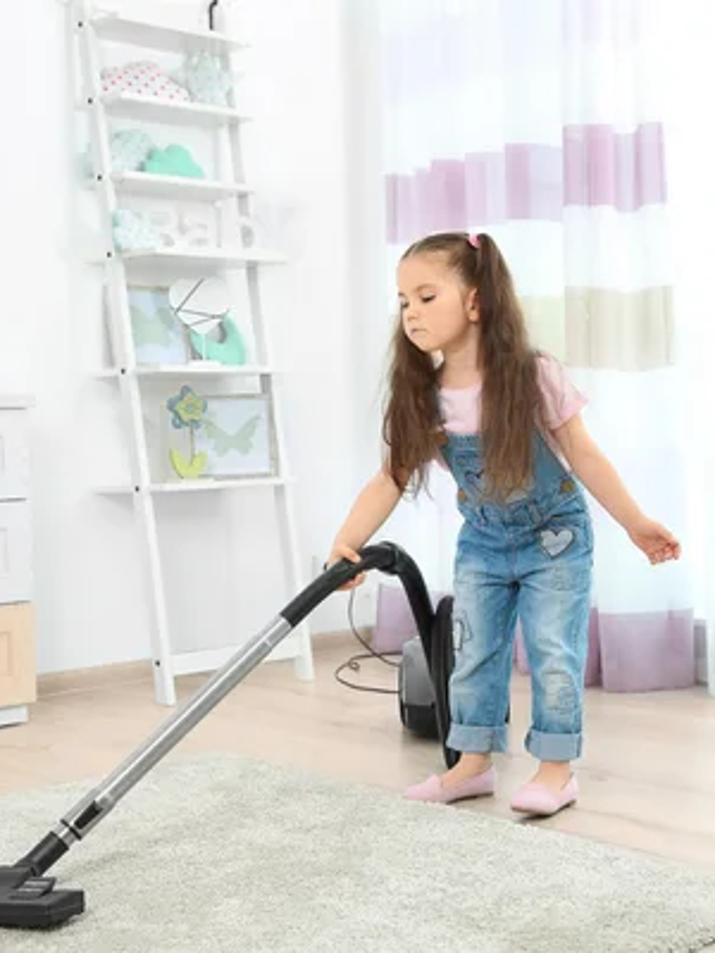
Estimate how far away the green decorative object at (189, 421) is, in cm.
320.7
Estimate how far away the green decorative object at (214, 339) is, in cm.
328.3
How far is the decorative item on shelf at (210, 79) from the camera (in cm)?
330.9
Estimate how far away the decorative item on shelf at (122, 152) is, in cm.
316.4
